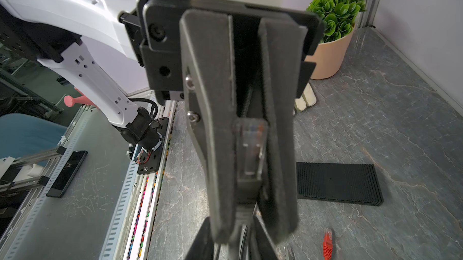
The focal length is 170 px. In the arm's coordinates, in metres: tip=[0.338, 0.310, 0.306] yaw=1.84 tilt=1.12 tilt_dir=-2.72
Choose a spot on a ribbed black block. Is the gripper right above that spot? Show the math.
Ribbed black block: pixel (338, 184)
Where the gripper would land: (275, 250)
Gap right in the picture ≈ 0.136 m
Gap up in the picture ≈ 0.096 m
Picture right, in the arm's axes = (cos(yaw), sin(yaw)) = (cos(1.84), sin(1.84)) = (-0.266, 0.964)
Picture up, in the arm's axes = (-sin(yaw), cos(yaw)) = (-0.964, -0.266)
Move = gap right · picture right + gap up · picture up = 0.136 · (-0.266, 0.964) + 0.096 · (-0.964, -0.266) = (-0.129, 0.106) m
New position = tip + move = (0.338, 0.310) + (-0.129, 0.106) = (0.209, 0.416) m
Distance to move = √((-0.129)² + 0.106²) = 0.167 m
Lined up (within 0.02 m)? 0.167 ≥ 0.02, so no
